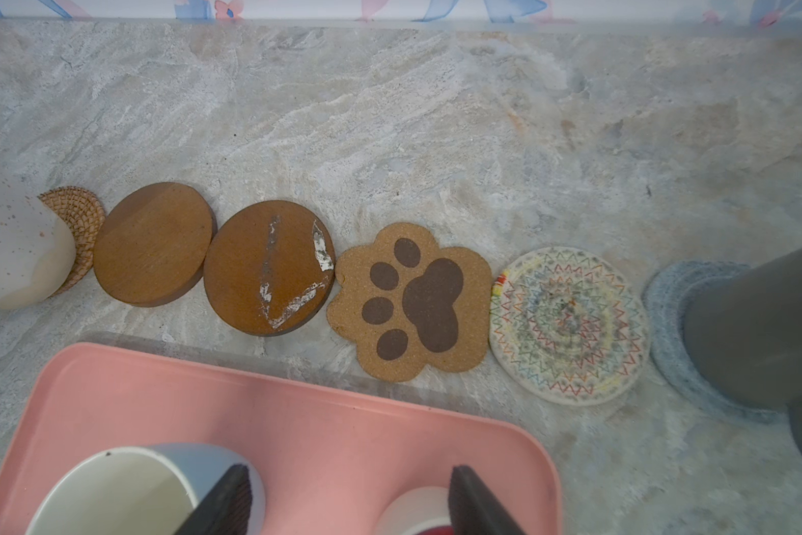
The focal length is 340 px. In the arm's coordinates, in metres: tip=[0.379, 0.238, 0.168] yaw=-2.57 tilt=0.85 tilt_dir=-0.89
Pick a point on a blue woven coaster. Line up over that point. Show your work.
Blue woven coaster: at (682, 279)
Going straight down, the gripper lands at: (380, 456)
Gap right in the picture ≈ 0.219 m
Gap up in the picture ≈ 0.113 m
Picture right, in the arm's axes = (cos(yaw), sin(yaw)) = (cos(-2.57), sin(-2.57)) = (-0.841, -0.541)
Picture up, in the arm's axes = (-sin(yaw), cos(yaw)) = (0.541, -0.841)
Move = gap right × picture right + gap up × picture up = 0.219 × (-0.841, -0.541) + 0.113 × (0.541, -0.841) = (-0.123, -0.214) m
New position = tip + move = (0.379, 0.238) + (-0.123, -0.214) = (0.256, 0.024) m
Length of the move = √((-0.123)² + (-0.214)²) = 0.247 m
Lined up to begin with (within 0.02 m)? 0.247 ≥ 0.02, so no
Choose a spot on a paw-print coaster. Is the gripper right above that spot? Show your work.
Paw-print coaster: at (410, 306)
Going straight down, the gripper lands at: (380, 456)
Gap right in the picture ≈ 0.025 m
Gap up in the picture ≈ 0.100 m
Picture right, in the arm's axes = (cos(yaw), sin(yaw)) = (cos(-2.57), sin(-2.57)) = (-0.841, -0.541)
Picture up, in the arm's axes = (-sin(yaw), cos(yaw)) = (0.541, -0.841)
Move = gap right × picture right + gap up × picture up = 0.025 × (-0.841, -0.541) + 0.100 × (0.541, -0.841) = (0.033, -0.098) m
New position = tip + move = (0.379, 0.238) + (0.033, -0.098) = (0.412, 0.140) m
Length of the move = √(0.033² + (-0.098)²) = 0.103 m
Lined up (within 0.02 m)? 0.103 ≥ 0.02, so no
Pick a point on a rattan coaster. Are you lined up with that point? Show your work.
Rattan coaster: at (74, 203)
Going straight down, the gripper lands at: (380, 456)
Gap right in the picture ≈ -0.295 m
Gap up in the picture ≈ 0.207 m
Picture right, in the arm's axes = (cos(yaw), sin(yaw)) = (cos(-2.57), sin(-2.57)) = (-0.841, -0.541)
Picture up, in the arm's axes = (-sin(yaw), cos(yaw)) = (0.541, -0.841)
Move = gap right × picture right + gap up × picture up = -0.295 × (-0.841, -0.541) + 0.207 × (0.541, -0.841) = (0.360, -0.014) m
New position = tip + move = (0.379, 0.238) + (0.360, -0.014) = (0.739, 0.224) m
Length of the move = √(0.360² + (-0.014)²) = 0.360 m
Lined up (within 0.02 m)? 0.360 ≥ 0.02, so no
